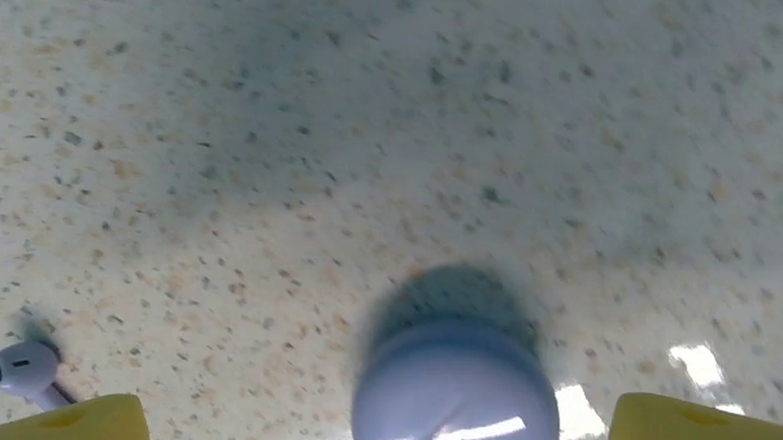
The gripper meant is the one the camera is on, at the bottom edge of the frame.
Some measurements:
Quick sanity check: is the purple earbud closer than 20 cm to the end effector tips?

yes

